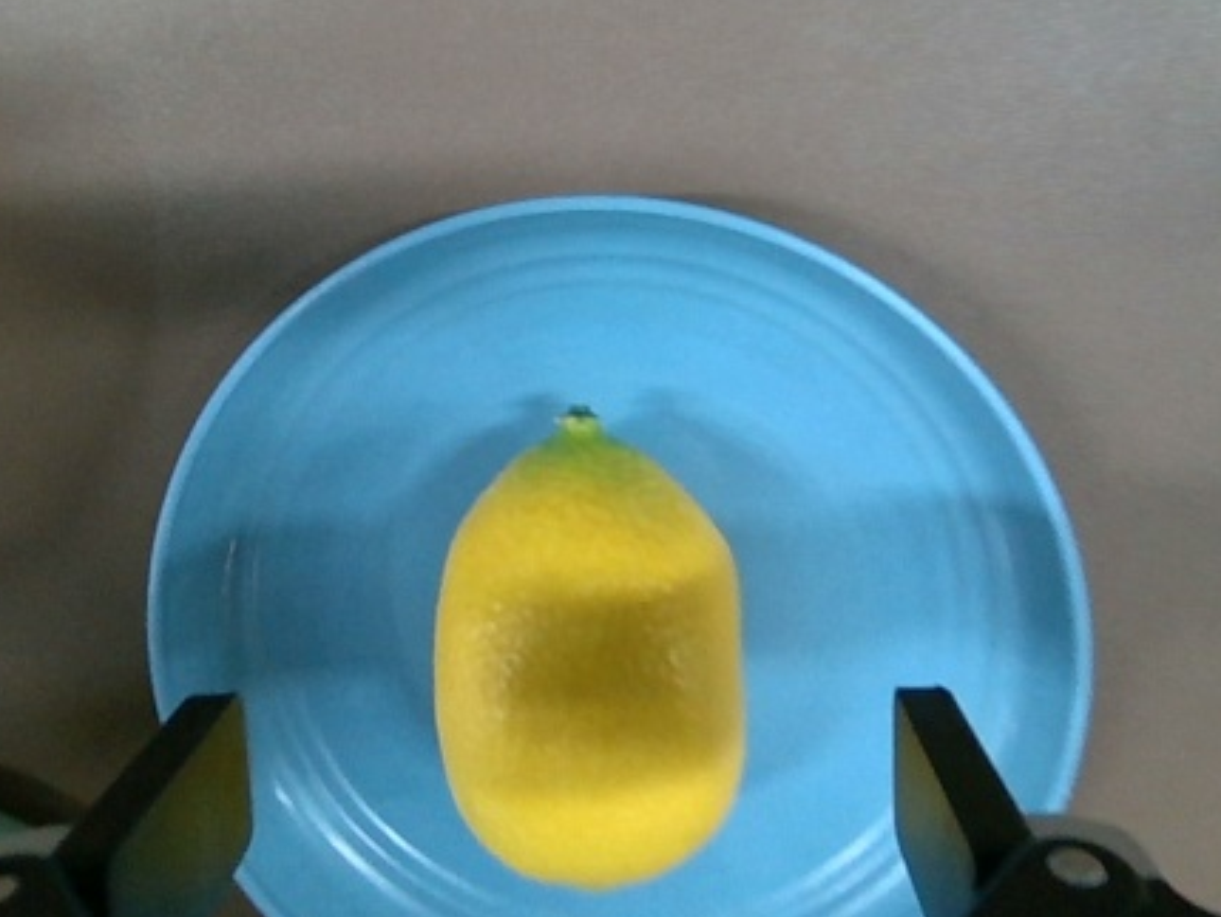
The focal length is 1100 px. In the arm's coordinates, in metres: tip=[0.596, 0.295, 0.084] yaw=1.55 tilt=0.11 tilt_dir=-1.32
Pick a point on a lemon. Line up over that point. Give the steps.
Lemon: pixel (586, 645)
Spot straight below the gripper: (593, 642)
Offset right in the picture ≈ -0.001 m
Offset up in the picture ≈ 0.000 m
Picture right, in the arm's axes = (cos(yaw), sin(yaw)) = (cos(1.55), sin(1.55)) = (0.021, 1.000)
Picture up, in the arm's axes = (-sin(yaw), cos(yaw)) = (-1.000, 0.021)
Move = offset right × picture right + offset up × picture up = -0.001 × (0.021, 1.000) + 0.000 × (-1.000, 0.021) = (0.000, -0.001) m
New position = tip + move = (0.596, 0.295) + (0.000, -0.001) = (0.596, 0.294) m
Distance to move = √(0.000² + (-0.001)²) = 0.001 m
Lined up to begin with (within 0.02 m)? 0.001 < 0.02, so yes
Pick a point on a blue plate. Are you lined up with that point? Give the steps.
Blue plate: pixel (924, 472)
Spot straight below the gripper: (593, 642)
Offset right in the picture ≈ 0.062 m
Offset up in the picture ≈ 0.016 m
Picture right, in the arm's axes = (cos(yaw), sin(yaw)) = (cos(1.55), sin(1.55)) = (0.021, 1.000)
Picture up, in the arm's axes = (-sin(yaw), cos(yaw)) = (-1.000, 0.021)
Move = offset right × picture right + offset up × picture up = 0.062 × (0.021, 1.000) + 0.016 × (-1.000, 0.021) = (-0.015, 0.062) m
New position = tip + move = (0.596, 0.295) + (-0.015, 0.062) = (0.581, 0.357) m
Distance to move = √((-0.015)² + 0.062²) = 0.064 m
Lined up (within 0.02 m)? 0.064 ≥ 0.02, so no
